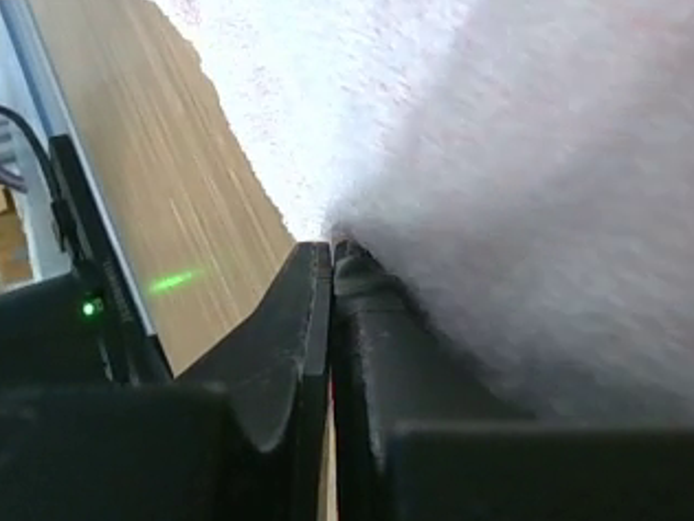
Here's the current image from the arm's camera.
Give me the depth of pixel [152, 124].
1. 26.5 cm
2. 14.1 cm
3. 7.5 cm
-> 1
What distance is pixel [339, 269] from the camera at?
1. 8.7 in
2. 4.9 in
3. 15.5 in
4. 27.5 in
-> 2
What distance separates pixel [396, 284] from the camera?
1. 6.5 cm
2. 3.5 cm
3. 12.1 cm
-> 3
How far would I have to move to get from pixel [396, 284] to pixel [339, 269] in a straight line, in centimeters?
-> 0.9 cm.
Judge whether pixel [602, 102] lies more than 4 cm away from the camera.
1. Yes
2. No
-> 1
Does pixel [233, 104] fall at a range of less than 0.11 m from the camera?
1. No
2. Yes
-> 1
